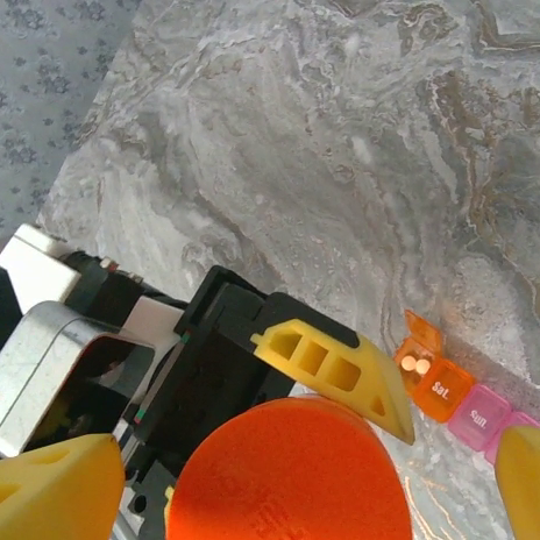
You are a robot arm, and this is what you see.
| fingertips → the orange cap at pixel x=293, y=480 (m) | 0.01 |
